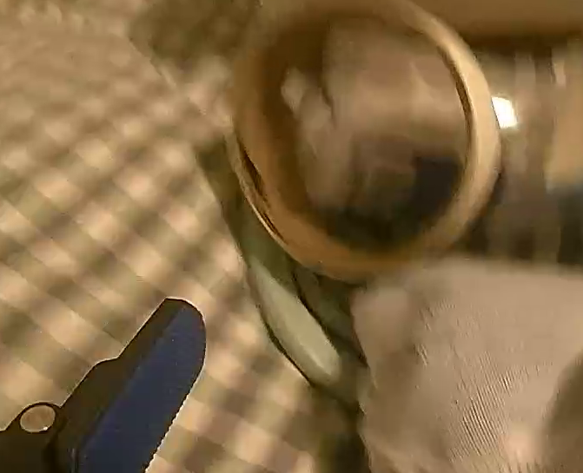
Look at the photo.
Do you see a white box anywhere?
No
What's the distance to the tape roll at [362, 148] from the camera position in centimeters?
16.6
